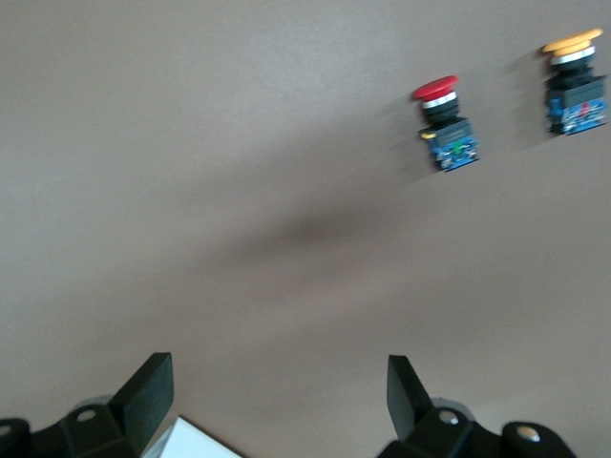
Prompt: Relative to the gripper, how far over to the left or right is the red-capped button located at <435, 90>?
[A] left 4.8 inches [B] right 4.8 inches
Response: B

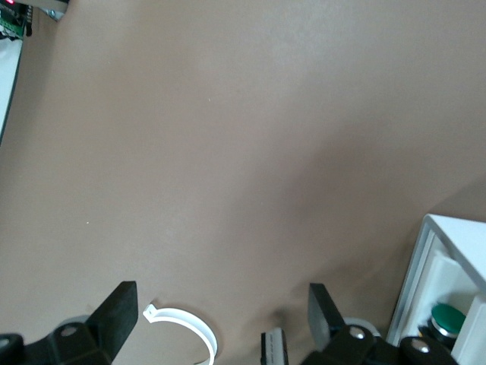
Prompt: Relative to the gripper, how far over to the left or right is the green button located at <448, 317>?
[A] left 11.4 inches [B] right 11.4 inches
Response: B

